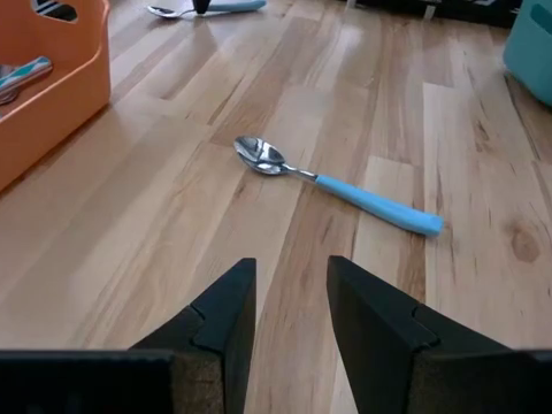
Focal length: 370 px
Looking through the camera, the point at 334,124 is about 33 cm away.
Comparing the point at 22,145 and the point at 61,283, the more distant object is the point at 22,145.
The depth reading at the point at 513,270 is 24 cm.
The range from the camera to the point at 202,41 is 42 cm.
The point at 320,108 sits 35 cm from the camera.
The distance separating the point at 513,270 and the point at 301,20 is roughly 39 cm.
